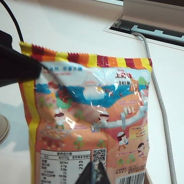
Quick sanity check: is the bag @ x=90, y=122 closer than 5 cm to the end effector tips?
no

